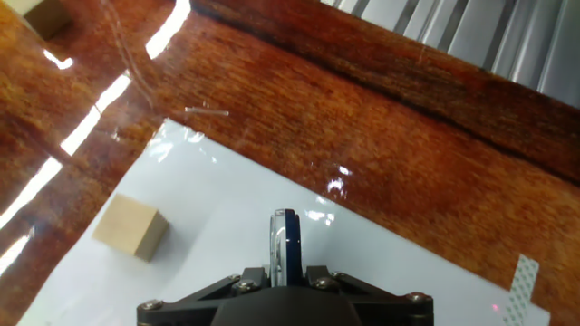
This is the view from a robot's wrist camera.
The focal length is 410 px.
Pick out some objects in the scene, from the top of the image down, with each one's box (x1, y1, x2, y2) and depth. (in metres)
1. white paper sheet: [19, 120, 508, 326]; 0.291 m
2. wooden cube: [92, 194, 169, 262]; 0.253 m
3. patterned tape strip: [503, 254, 539, 326]; 0.277 m

